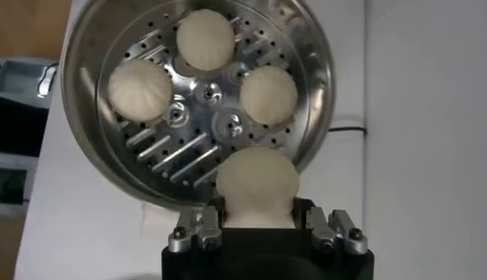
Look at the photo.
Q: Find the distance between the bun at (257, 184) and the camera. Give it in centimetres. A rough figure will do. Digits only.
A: 22
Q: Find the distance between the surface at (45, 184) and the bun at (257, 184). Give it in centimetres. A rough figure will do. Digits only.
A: 42
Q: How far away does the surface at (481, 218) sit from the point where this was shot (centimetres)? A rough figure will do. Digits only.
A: 29
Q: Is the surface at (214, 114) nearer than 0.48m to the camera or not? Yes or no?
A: yes
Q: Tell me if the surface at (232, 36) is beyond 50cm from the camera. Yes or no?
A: no
